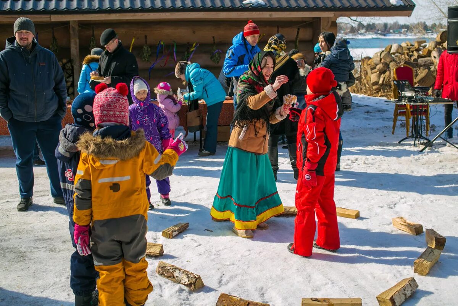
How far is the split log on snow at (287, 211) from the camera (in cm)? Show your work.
Edge pixels: (277, 215), (295, 215)
Physical size ≈ 20.7 cm
Apparent size = 295 − 277 = 18 px
Focal length ≈ 440 px
Depth = focal length × physical size ÷ apparent size = 440 × 20.7 ÷ 18 = 506.0 cm
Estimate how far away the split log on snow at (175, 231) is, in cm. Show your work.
Edge pixels: (162, 236), (188, 223)
Physical size ≈ 30.0 cm
Apparent size = √((188 − 162)² + (236 − 223)²) = 29 px
Depth = focal length × physical size ÷ apparent size = 440 × 30.0 ÷ 29 = 455.2 cm
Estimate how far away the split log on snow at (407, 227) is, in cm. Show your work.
Edge pixels: (391, 219), (423, 232)
Physical size ≈ 35.0 cm
Apparent size = √((423 − 391)² + (232 − 219)²) = 35 px
Depth = focal length × physical size ÷ apparent size = 440 × 35.0 ÷ 35 = 440.0 cm
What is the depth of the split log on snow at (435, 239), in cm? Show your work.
Edge pixels: (432, 228), (432, 248)
Physical size ≈ 17.8 cm
Apparent size = 248 − 228 = 20 px
Depth = focal length × physical size ÷ apparent size = 440 × 17.8 ÷ 20 = 391.6 cm
